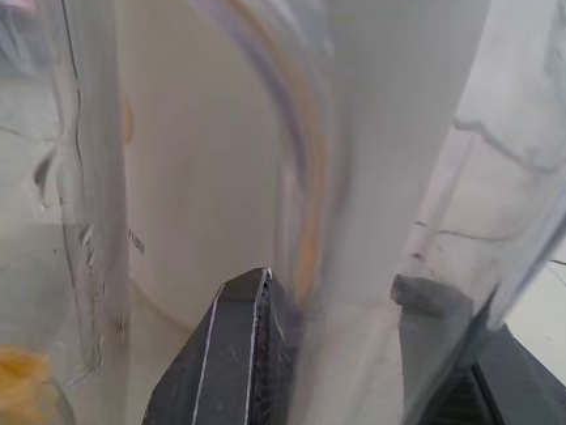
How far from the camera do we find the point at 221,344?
0.224 feet

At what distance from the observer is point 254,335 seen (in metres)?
0.07

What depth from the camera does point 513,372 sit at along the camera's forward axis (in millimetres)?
68

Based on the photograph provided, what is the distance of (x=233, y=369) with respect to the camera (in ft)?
0.21

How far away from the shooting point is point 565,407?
66 mm

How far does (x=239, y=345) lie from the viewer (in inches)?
2.70

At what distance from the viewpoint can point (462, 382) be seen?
0.226 ft

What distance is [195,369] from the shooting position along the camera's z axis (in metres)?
0.07
